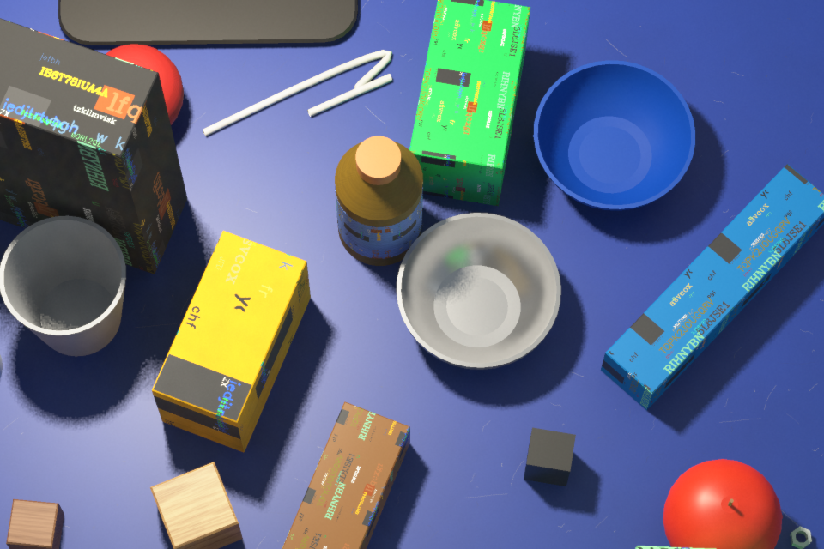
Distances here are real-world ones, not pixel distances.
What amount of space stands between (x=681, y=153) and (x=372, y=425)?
0.30 meters

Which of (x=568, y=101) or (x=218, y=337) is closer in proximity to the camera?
(x=218, y=337)

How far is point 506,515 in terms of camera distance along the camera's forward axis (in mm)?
1599

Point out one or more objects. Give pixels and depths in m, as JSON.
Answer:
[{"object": "bottle", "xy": [378, 201], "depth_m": 1.567}]

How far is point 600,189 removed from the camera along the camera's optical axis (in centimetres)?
167.6

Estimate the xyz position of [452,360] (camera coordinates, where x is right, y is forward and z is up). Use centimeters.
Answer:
(2.8, 159.5, -5.9)

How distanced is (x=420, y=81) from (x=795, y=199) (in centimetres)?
28.6

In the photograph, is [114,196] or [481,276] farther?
[481,276]

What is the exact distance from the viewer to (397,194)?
1568mm

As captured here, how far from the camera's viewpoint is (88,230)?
5.203ft

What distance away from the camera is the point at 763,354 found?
1.64 m

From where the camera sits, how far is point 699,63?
1.72m

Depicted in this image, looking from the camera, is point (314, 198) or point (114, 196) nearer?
point (114, 196)

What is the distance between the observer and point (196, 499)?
155.5 centimetres

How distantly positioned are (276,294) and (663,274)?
28.3 cm

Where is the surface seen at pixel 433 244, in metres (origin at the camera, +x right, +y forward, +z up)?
(0.015, 1.641, 0.021)

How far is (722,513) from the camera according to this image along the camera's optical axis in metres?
1.53

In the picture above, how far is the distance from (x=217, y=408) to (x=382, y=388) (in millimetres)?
137
